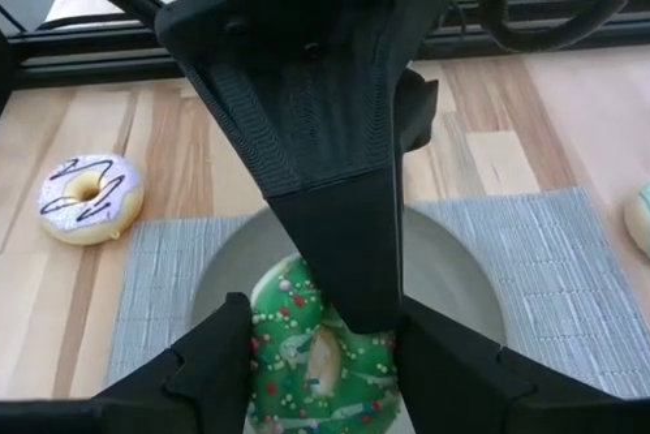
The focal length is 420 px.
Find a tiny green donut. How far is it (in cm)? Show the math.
Position in the image: (323, 409)
Endpoints: (255, 358), (393, 363)
Span in pixels = √((393 − 255)² + (363 − 358)²) = 138 px
True span ≈ 3.1 cm
Depth = focal length × true span / span in pixels = 420 × 3.1 / 138 = 9.4 cm
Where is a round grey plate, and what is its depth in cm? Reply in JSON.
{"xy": [448, 284], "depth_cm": 28.8}
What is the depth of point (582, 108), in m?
0.382
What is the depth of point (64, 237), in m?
0.322
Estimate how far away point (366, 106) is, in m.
0.087
